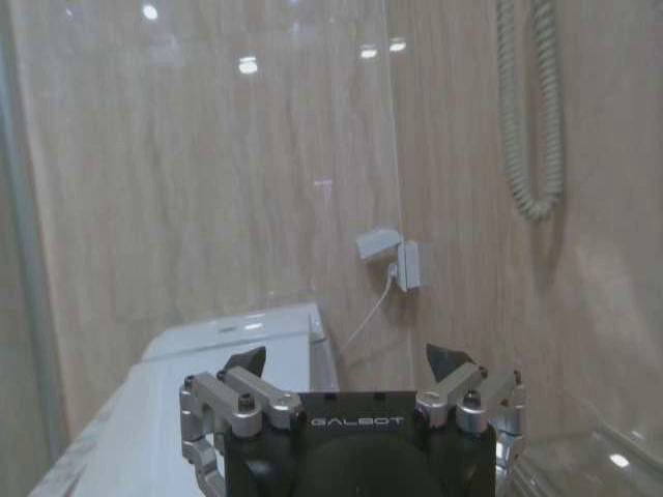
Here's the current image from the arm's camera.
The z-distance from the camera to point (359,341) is 100.0 cm.
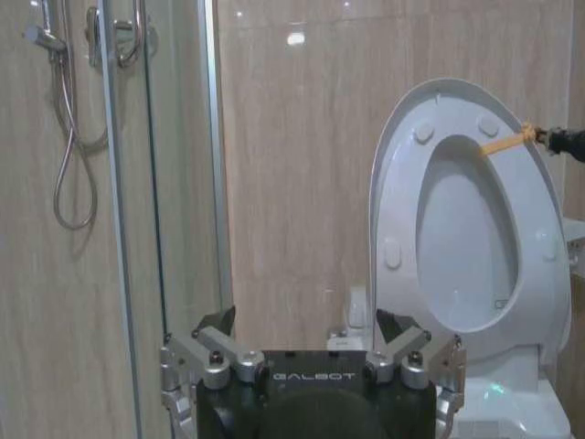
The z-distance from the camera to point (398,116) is 68.2 cm.
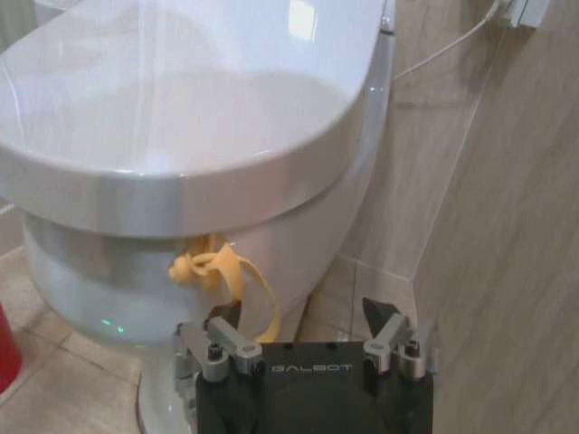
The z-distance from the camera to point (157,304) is 22.2 cm.
